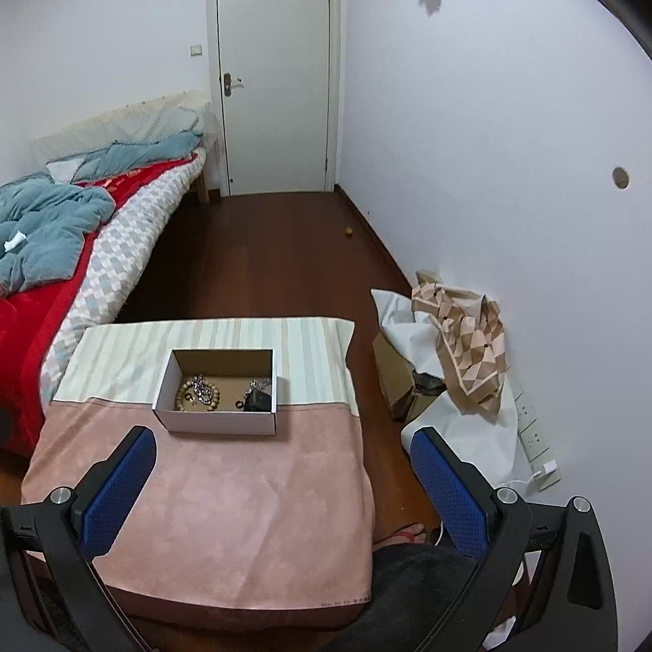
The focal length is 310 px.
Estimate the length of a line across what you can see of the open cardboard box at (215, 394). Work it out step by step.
True size ≈ 13.9 cm
Edge pixels: (215, 349), (215, 434)
Size in pixels = 434 − 349 = 85 px
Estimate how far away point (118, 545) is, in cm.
32.9
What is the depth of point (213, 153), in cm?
203.4
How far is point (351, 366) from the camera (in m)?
1.127
